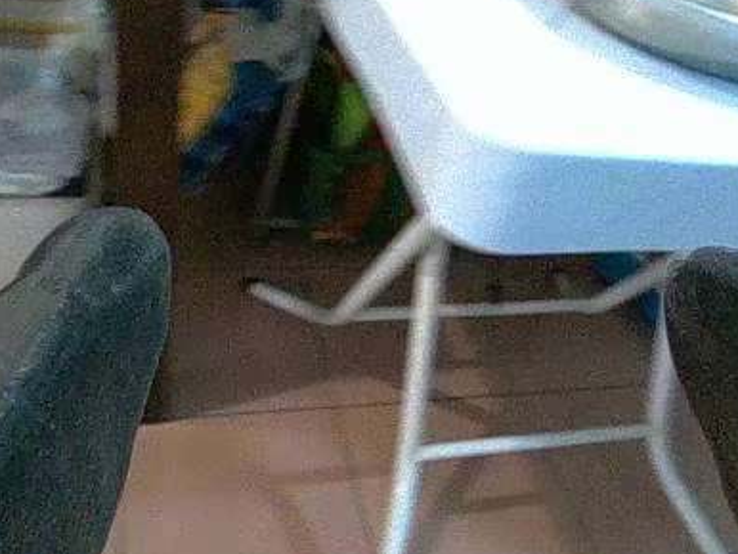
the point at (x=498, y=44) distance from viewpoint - 0.302 meters
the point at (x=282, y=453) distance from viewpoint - 0.998 meters
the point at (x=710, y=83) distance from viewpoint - 0.314 meters
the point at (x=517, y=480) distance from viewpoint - 1.037 meters
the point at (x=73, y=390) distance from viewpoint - 0.069 meters
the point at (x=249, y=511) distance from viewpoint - 0.938 meters
